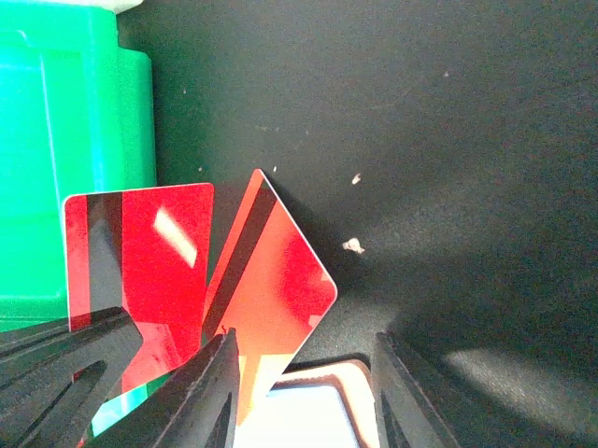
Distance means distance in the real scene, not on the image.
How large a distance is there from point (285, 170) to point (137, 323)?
3.27 inches

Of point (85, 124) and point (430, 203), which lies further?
point (85, 124)

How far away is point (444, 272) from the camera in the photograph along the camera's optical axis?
8.1 centimetres

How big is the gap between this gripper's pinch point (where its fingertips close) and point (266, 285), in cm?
3.7

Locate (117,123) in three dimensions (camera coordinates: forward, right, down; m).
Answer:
(0.138, -0.068, -0.039)

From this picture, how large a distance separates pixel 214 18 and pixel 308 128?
0.060 metres

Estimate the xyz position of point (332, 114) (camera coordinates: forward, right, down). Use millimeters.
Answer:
(97, 10, -29)

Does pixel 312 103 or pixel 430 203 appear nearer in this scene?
pixel 430 203

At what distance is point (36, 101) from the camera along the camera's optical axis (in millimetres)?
251

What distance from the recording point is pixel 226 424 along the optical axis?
0.082m

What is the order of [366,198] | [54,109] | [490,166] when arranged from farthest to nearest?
[54,109] > [366,198] > [490,166]

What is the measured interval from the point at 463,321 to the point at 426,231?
2.1 centimetres

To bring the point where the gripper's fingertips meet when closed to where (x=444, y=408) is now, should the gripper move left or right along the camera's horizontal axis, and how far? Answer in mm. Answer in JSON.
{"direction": "right", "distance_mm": 20}

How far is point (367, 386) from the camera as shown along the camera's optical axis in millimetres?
101

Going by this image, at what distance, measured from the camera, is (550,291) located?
0.067 metres

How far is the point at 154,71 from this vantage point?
0.165 metres

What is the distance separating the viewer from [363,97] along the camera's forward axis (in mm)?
88

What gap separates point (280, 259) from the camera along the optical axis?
0.121m

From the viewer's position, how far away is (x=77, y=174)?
5.55 inches

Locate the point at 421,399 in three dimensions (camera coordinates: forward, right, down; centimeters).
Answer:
(6.0, 2.1, 2.9)

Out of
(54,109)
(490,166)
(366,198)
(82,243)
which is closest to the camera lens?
(490,166)

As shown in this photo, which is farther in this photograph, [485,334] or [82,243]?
[82,243]

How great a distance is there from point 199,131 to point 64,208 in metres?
0.058

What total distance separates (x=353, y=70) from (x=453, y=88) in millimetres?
26

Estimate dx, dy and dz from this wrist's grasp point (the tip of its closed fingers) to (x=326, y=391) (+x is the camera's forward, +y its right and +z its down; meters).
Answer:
(0.014, 0.007, 0.017)

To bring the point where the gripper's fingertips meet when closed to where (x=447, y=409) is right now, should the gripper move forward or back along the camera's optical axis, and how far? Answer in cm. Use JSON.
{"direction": "back", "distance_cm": 4.0}

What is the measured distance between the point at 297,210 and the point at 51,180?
24.0 cm
